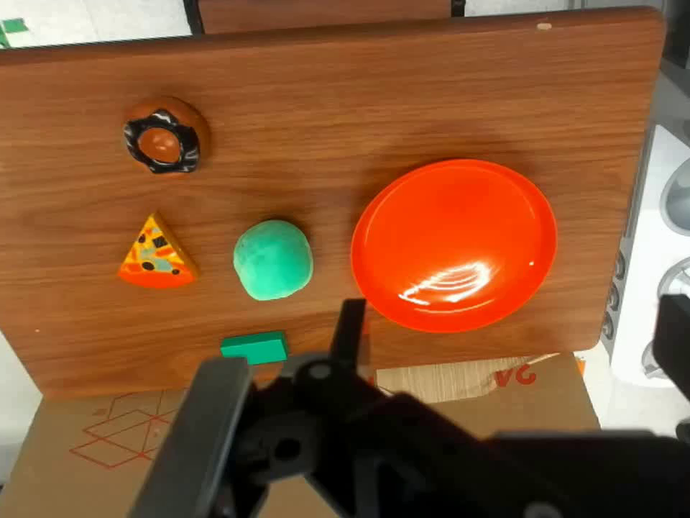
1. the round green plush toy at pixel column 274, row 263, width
6 cm
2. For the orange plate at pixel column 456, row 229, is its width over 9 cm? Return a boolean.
true
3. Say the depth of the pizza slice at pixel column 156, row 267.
45 cm
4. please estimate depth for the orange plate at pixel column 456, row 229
47 cm
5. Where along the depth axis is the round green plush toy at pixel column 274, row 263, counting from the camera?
41 cm
